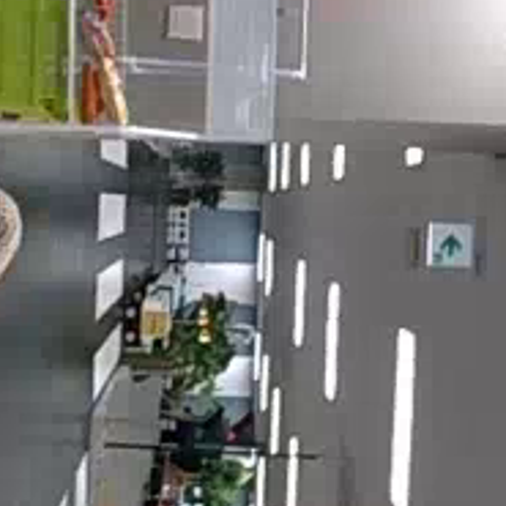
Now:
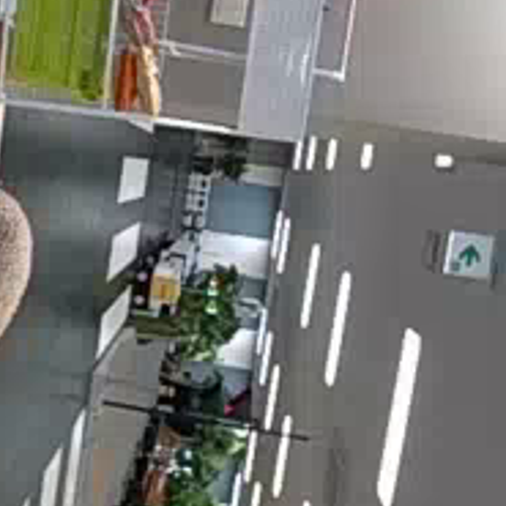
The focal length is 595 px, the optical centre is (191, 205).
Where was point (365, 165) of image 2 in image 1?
[338, 174]
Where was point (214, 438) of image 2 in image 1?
[222, 472]
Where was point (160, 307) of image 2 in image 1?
[152, 342]
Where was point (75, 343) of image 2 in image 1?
[69, 385]
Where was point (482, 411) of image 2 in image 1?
[484, 399]
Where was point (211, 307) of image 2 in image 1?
[204, 336]
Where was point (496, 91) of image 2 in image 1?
[453, 76]
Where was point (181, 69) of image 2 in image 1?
[145, 86]
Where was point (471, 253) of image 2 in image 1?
[452, 242]
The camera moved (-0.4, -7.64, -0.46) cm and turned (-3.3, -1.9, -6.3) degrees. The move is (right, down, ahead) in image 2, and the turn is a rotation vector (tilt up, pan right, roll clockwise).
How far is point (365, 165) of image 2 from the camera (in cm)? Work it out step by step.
In image 1: (338, 174)
Lens distortion: small
With the camera's turn undone = (338, 174) rotated by (3.3, 1.9, 6.3) degrees = (364, 157)
Disparity in y = 157 - 165 = -8 px, too small to triangulate
Depth ≈ 654.3 cm
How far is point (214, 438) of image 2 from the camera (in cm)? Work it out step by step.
In image 1: (222, 472)
Lens distortion: small
With the camera's turn undone = (222, 472) rotated by (3.3, 1.9, 6.3) degrees = (214, 435)
Disparity in y = 435 - 438 = -3 px, too small to triangulate
Depth ≈ 1160.0 cm
